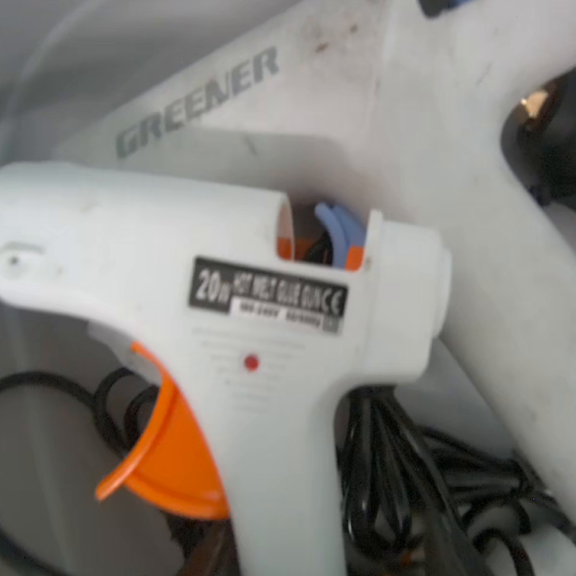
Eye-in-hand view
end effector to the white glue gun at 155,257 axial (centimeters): 0.5
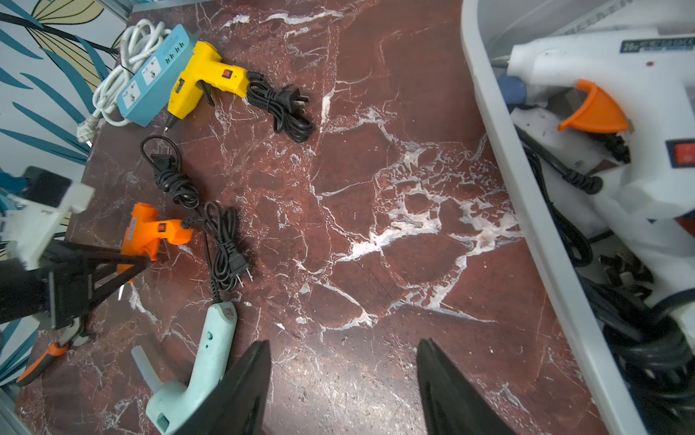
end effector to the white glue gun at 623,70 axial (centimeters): 10.0
